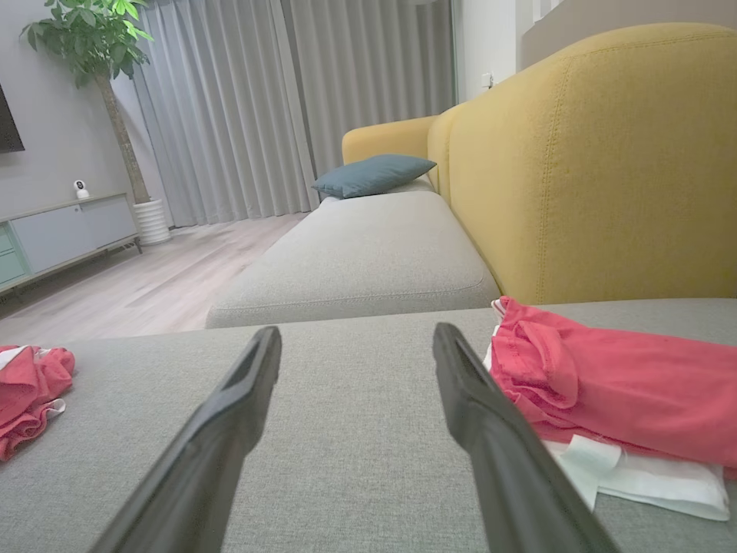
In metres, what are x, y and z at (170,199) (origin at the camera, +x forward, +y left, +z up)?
(3.966, 2.085, 0.813)

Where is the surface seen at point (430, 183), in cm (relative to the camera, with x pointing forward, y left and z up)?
(204.8, -32.2, 48.6)

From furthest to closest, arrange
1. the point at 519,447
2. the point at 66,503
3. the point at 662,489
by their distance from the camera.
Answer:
1. the point at 66,503
2. the point at 662,489
3. the point at 519,447

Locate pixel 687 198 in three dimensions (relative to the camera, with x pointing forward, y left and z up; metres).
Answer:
(0.501, -0.410, 0.100)

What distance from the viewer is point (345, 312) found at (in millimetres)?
654

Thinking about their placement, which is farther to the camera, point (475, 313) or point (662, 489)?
point (475, 313)

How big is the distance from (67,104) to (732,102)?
3779 millimetres

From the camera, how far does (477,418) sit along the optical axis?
0.077 m

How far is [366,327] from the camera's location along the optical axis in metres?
0.447

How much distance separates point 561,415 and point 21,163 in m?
3.375

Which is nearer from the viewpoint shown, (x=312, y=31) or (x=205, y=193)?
(x=312, y=31)

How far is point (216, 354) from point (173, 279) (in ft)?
6.503

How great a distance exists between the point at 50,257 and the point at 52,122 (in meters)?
1.173

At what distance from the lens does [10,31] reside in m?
2.405

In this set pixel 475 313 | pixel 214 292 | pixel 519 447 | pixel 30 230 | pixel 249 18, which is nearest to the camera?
pixel 519 447

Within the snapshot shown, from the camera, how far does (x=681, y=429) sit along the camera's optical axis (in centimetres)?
20.5

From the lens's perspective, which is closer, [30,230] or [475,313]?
[475,313]

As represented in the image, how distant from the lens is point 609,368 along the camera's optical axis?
252 millimetres

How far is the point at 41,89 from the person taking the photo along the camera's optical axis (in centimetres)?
261.2

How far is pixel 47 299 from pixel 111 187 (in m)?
1.459

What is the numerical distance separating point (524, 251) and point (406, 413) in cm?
40.2

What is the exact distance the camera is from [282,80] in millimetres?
3540

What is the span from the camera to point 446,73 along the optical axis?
344.4 cm
